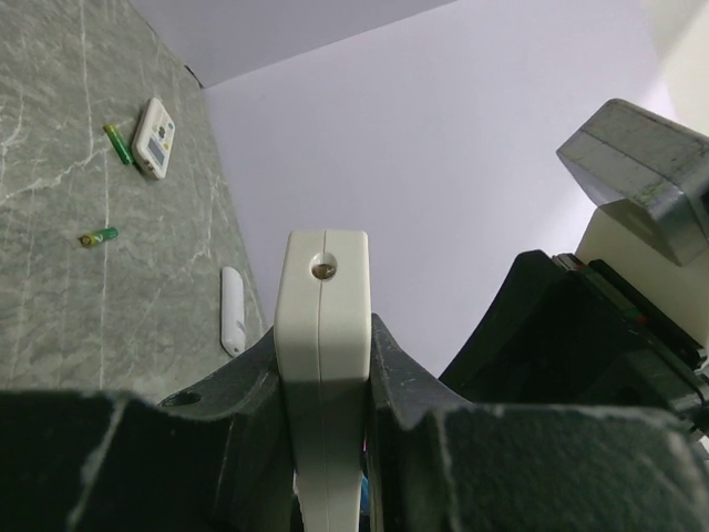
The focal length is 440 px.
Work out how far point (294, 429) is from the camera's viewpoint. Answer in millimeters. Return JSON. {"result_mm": 100}
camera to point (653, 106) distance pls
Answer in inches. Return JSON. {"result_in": 32.0}
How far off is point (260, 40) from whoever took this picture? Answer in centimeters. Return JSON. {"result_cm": 81.5}
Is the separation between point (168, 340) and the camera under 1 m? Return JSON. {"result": true}
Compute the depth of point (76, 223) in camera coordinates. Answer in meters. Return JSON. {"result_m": 0.367}
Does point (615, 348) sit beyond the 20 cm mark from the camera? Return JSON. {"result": false}
